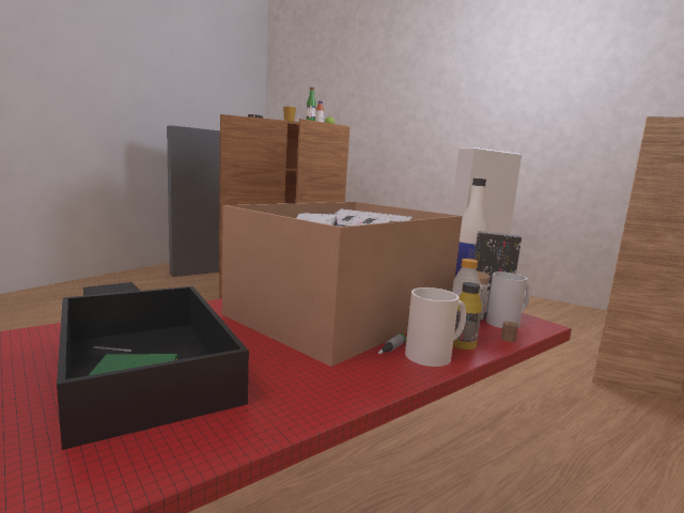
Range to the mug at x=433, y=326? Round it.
Estimated at 0.67 meters.
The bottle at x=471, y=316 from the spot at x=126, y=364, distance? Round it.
0.55 meters or so.
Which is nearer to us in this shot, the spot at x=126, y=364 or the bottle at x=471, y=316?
Going with the spot at x=126, y=364.
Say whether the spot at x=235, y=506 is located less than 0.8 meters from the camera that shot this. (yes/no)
No.
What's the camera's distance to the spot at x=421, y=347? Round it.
Maybe 0.69 meters.
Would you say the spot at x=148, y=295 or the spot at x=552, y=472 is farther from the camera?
The spot at x=552, y=472, by depth.
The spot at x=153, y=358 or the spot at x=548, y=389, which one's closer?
The spot at x=153, y=358 is the nearer one.
